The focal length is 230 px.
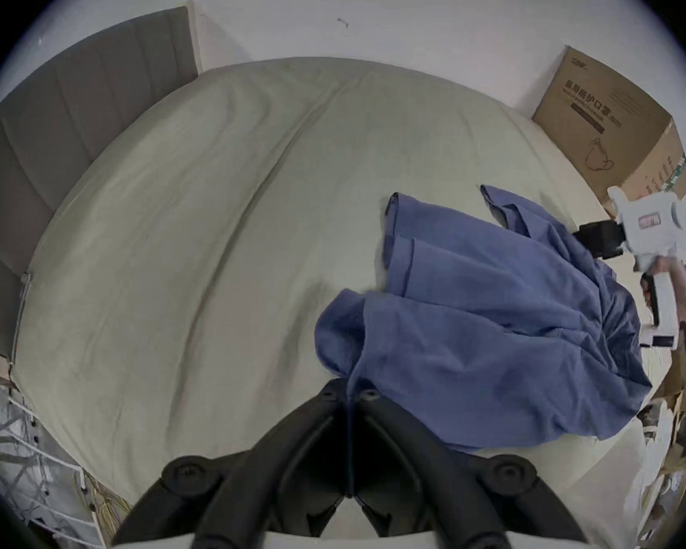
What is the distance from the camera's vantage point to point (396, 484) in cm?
5.2

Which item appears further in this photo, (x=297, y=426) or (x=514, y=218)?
(x=514, y=218)

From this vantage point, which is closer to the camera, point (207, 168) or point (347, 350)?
point (347, 350)

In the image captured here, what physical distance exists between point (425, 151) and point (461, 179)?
0.220 ft

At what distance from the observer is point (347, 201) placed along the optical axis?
0.707 ft

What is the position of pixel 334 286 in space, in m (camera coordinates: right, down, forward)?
(-0.006, 0.009, 0.171)

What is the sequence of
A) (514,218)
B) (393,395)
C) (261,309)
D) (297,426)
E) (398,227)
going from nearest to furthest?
(297,426) → (393,395) → (261,309) → (398,227) → (514,218)

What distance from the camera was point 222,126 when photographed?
28.7 cm

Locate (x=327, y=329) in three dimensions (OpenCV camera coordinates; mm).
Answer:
(-10, 37, 150)

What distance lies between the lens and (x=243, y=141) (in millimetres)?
262

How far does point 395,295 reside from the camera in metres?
0.164

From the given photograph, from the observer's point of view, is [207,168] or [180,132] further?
[180,132]

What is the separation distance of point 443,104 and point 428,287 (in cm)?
52.0

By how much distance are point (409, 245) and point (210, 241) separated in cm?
17.1

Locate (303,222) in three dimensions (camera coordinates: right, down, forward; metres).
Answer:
(-0.035, -0.046, 0.199)

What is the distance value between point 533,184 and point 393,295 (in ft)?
1.256

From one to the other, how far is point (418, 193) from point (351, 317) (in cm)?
16.3

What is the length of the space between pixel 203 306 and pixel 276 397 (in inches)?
3.43

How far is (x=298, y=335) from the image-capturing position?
15.1cm

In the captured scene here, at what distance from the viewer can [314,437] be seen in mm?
64

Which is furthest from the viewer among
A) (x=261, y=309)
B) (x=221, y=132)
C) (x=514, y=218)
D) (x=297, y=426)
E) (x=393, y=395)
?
(x=221, y=132)

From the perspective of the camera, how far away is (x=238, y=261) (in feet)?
0.571

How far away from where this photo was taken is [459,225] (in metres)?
0.200
